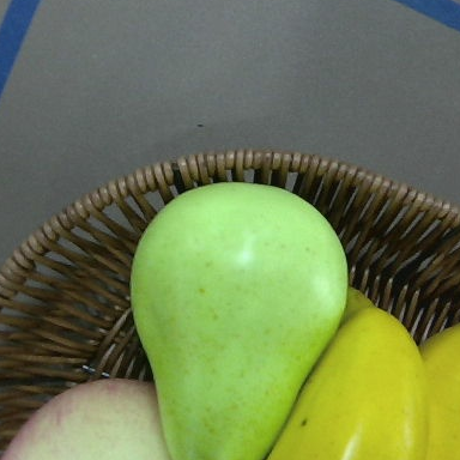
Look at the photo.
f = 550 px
1. After a pan to centre the wicker basket at (48, 327) that stops halfway, on which side of centre does the wicker basket at (48, 327) remain, left or right?
[A] right [B] left
[B]
2. Does dragging the wicker basket at (48, 327) rightward take it away from the middle of the image?
[A] yes [B] no
[B]
